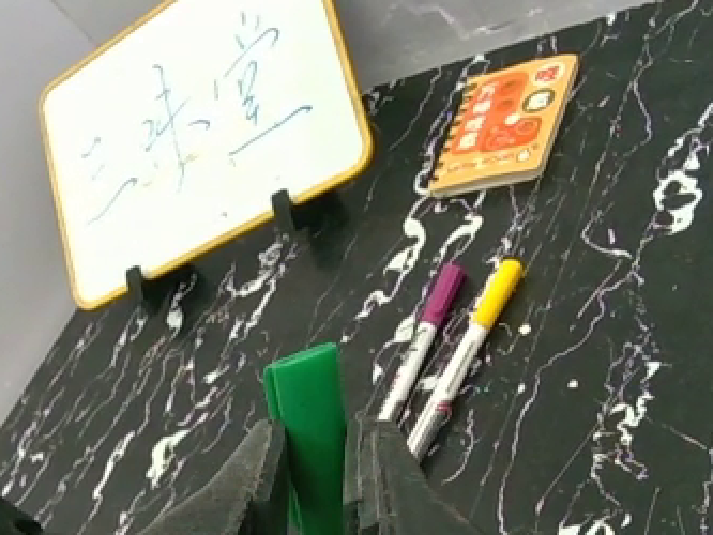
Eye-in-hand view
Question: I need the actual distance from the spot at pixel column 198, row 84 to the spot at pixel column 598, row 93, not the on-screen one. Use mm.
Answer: ~309 millimeters.

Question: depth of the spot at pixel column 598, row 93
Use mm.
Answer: ~511 millimeters.

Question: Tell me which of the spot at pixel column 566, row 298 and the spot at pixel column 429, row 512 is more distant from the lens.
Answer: The spot at pixel column 566, row 298.

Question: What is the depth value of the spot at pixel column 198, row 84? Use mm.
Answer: ~664 millimeters.

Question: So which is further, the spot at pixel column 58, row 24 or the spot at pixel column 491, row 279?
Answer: The spot at pixel column 58, row 24.

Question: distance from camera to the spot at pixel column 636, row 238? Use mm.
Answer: ~413 millimeters.

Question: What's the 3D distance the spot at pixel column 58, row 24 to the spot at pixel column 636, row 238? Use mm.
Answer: ~633 millimeters.

